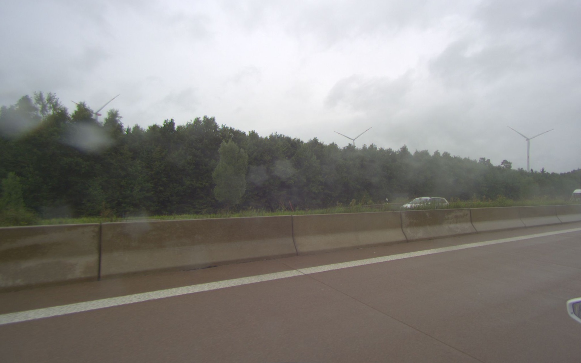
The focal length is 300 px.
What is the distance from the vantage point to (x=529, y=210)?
12.7 m

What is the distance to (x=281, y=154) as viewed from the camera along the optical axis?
5956 cm

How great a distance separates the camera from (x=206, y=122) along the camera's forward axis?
56633 mm

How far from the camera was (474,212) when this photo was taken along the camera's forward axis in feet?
33.8

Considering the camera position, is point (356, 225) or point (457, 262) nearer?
point (457, 262)

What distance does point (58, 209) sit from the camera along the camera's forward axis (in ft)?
138

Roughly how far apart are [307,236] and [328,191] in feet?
193

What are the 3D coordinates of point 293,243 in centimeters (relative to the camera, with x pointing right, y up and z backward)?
(0, -123, -636)

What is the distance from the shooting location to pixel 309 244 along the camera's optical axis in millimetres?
6567

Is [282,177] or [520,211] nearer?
[520,211]

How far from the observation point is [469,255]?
20.9 feet

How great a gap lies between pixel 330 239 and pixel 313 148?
6371cm

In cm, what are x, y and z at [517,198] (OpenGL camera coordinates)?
(971, -62, -1285)

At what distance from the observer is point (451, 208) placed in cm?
966

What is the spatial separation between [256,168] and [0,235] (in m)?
53.3

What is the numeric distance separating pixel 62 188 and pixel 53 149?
6.18 metres

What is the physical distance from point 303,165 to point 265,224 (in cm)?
5580

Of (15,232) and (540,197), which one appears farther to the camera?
(540,197)

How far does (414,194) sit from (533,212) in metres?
6.36

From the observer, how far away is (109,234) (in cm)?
472

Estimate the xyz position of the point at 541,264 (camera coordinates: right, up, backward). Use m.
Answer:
(4.83, -1.51, -5.78)

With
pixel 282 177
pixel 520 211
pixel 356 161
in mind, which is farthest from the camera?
pixel 356 161

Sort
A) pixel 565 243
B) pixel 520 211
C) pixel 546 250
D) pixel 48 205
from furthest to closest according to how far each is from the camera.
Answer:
1. pixel 48 205
2. pixel 520 211
3. pixel 565 243
4. pixel 546 250
